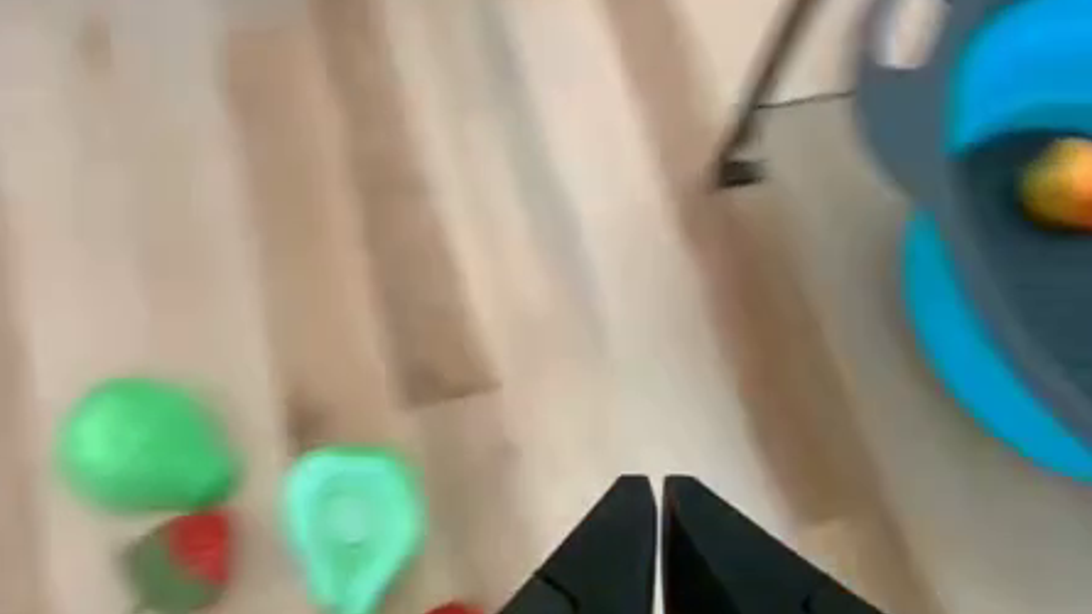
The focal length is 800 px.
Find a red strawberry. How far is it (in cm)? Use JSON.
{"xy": [197, 531], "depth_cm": 26.7}
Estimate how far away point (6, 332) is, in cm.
30.4
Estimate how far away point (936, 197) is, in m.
0.21
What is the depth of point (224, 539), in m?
0.28
